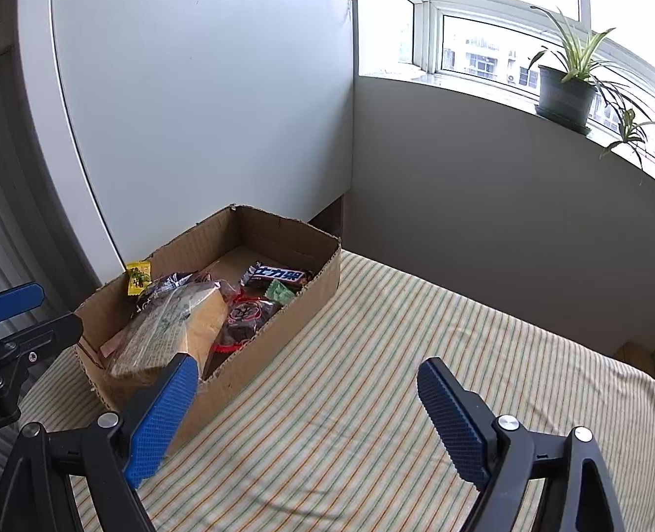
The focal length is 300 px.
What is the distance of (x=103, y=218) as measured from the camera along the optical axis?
0.28m

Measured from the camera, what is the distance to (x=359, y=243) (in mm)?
909

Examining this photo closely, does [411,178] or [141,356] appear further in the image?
[411,178]

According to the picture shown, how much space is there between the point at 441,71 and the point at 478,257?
0.94 meters

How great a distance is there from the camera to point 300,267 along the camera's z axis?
0.36 meters

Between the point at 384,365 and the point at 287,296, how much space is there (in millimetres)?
118

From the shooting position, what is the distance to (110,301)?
255 mm

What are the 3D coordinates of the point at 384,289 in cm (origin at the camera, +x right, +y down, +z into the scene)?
(6.4, 2.6, 33.8)

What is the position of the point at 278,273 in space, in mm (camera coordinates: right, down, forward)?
(-52, 8, 321)

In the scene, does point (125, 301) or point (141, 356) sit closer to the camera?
point (141, 356)

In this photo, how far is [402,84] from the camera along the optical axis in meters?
0.58

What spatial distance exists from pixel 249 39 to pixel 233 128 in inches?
5.80

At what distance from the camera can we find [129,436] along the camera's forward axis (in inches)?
2.23

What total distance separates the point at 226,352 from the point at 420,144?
0.62 metres

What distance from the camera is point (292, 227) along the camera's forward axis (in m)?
0.34

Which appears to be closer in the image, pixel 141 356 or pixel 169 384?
pixel 169 384

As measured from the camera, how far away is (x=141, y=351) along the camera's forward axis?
0.609 feet

